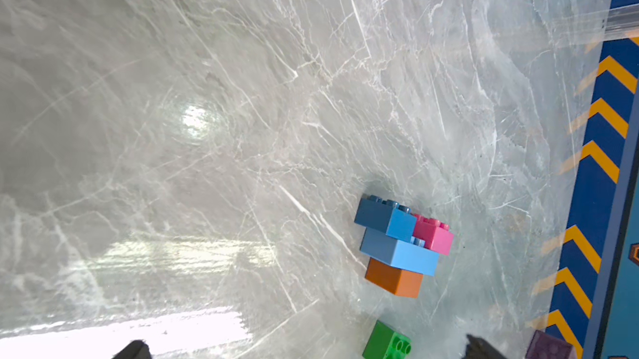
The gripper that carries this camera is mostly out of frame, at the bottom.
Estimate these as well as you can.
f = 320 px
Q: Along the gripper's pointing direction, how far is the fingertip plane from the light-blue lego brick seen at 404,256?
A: 130mm
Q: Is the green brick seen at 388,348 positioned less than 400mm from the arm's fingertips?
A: yes
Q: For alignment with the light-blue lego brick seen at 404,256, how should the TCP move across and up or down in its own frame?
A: 72mm right / 75mm down
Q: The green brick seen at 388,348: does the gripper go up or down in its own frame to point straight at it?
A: down
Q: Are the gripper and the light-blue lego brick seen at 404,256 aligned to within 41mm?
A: no
